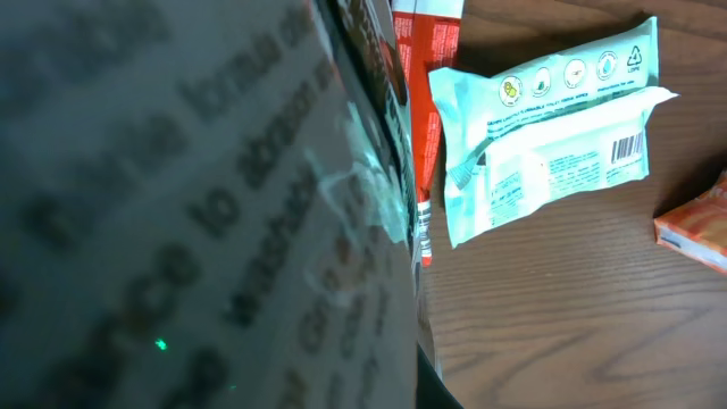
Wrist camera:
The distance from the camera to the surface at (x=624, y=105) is 180 mm.
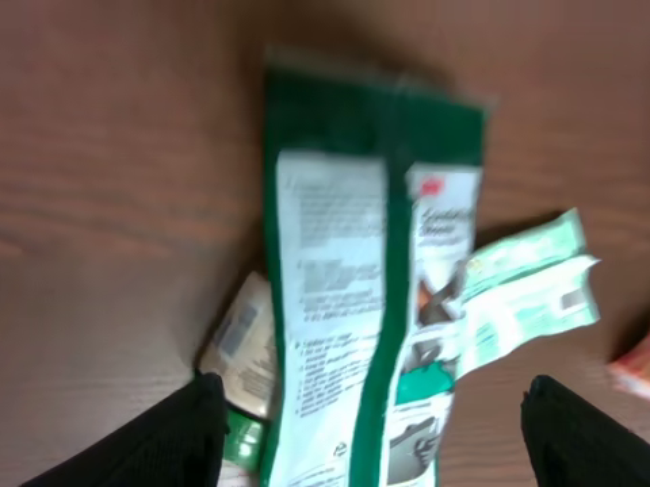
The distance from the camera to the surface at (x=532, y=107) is 305 mm.
